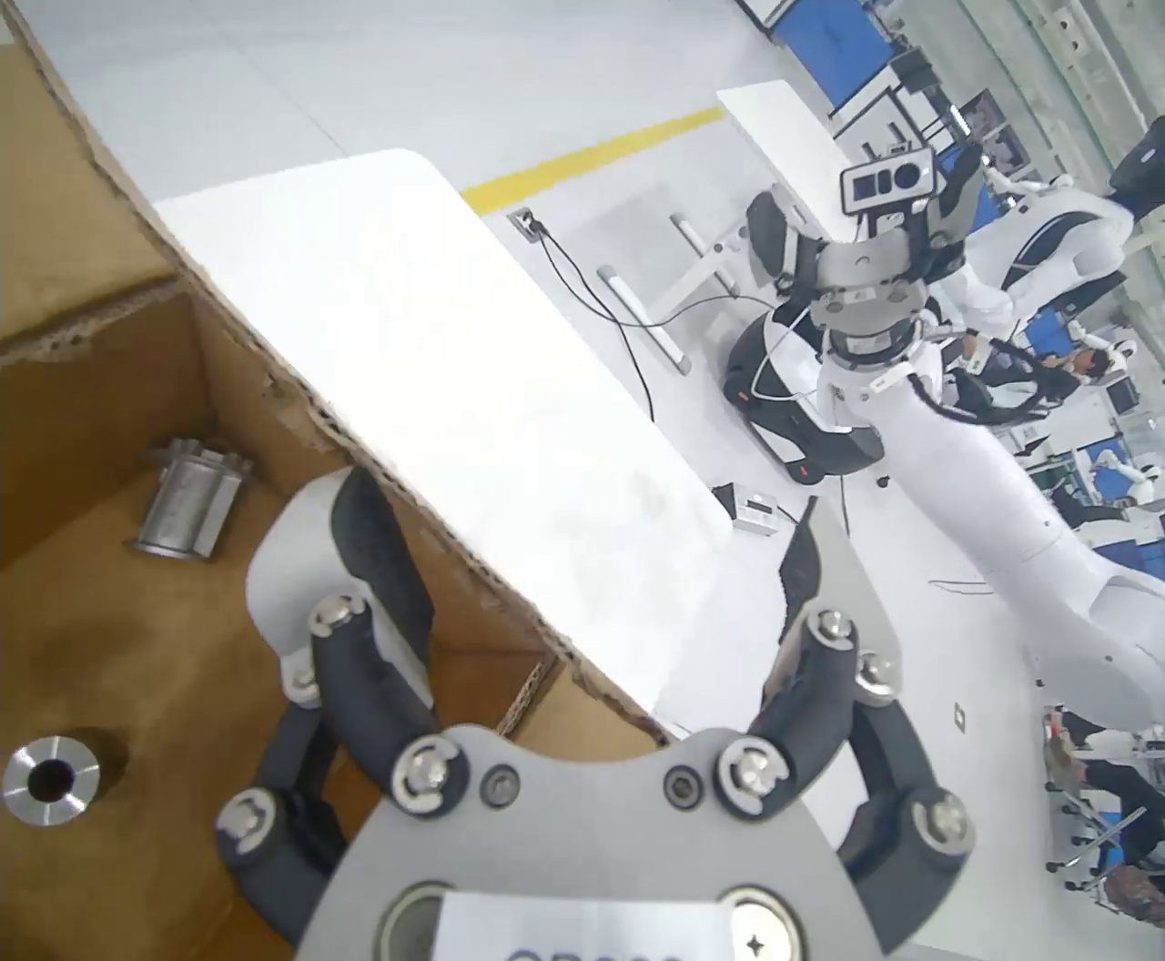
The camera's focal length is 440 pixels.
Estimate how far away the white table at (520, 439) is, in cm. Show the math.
Physical size ≈ 58.8 cm
Edge pixels: (272, 174), (692, 623)
Apparent size = √((692 - 272)² + (623 - 174)²) = 615 px
Depth = focal length × physical size / apparent size = 440 × 58.8 / 615 = 42.1 cm
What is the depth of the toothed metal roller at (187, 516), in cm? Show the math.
Physical size ≈ 6.1 cm
Edge pixels: (173, 558), (212, 450)
Apparent size = √((212 - 173)² + (558 - 450)²) = 115 px
Depth = focal length × physical size / apparent size = 440 × 6.1 / 115 = 23.3 cm
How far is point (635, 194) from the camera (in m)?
1.874
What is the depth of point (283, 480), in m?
0.260
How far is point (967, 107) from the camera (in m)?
4.226
